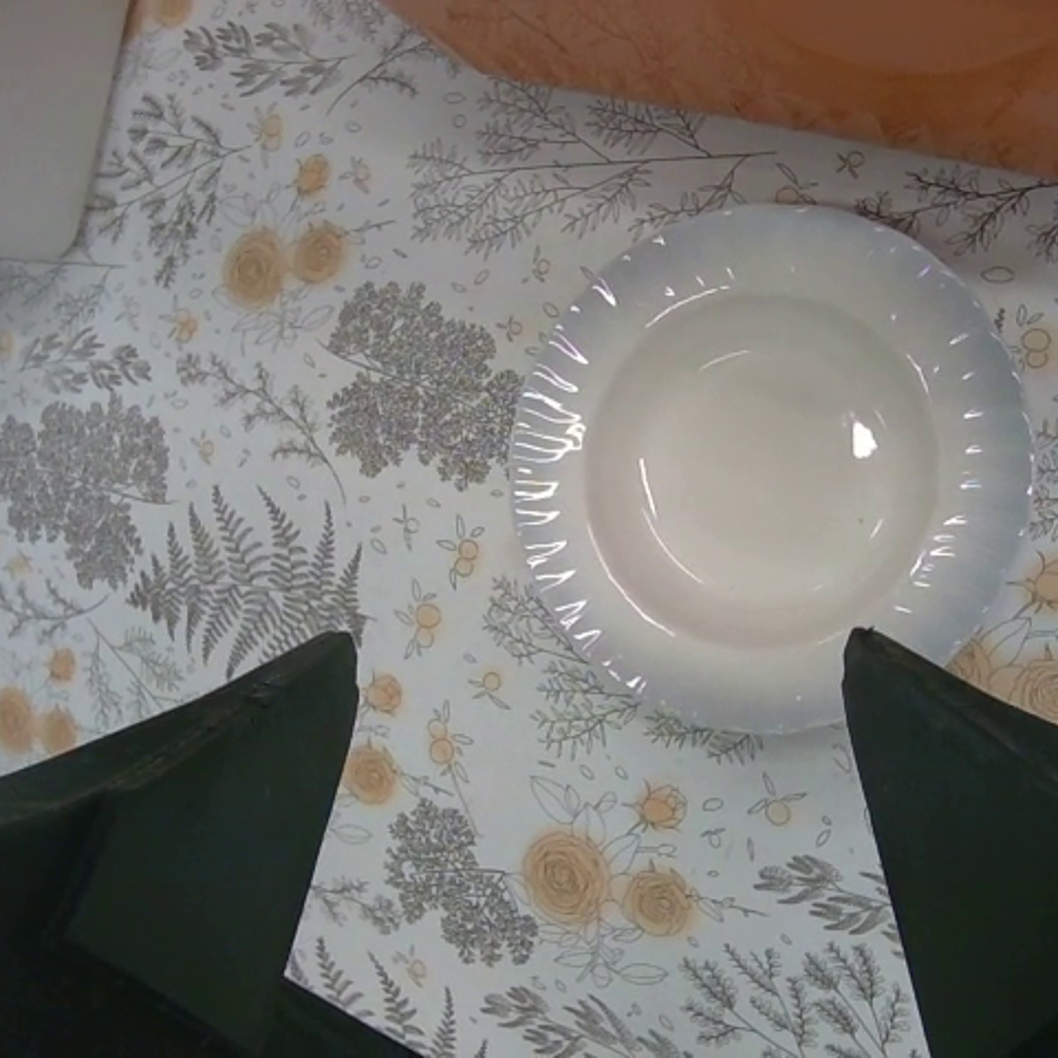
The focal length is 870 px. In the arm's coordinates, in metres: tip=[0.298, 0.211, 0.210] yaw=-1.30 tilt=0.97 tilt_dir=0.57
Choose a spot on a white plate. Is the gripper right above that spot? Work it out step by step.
White plate: pixel (774, 441)
Where the gripper would land: (796, 608)
Error right in the picture ~ -0.009 m
Error up in the picture ~ 0.062 m
Picture right, in the arm's axes = (cos(yaw), sin(yaw)) = (cos(-1.30), sin(-1.30)) = (0.267, -0.964)
Picture up, in the arm's axes = (-sin(yaw), cos(yaw)) = (0.964, 0.267)
Move = error right * picture right + error up * picture up = -0.009 * (0.267, -0.964) + 0.062 * (0.964, 0.267) = (0.057, 0.025) m
New position = tip + move = (0.298, 0.211) + (0.057, 0.025) = (0.355, 0.236) m
Length of the move = sqrt(0.057**2 + 0.025**2) = 0.062 m
Lined up (within 0.02 m)? 0.062 >= 0.02, so no
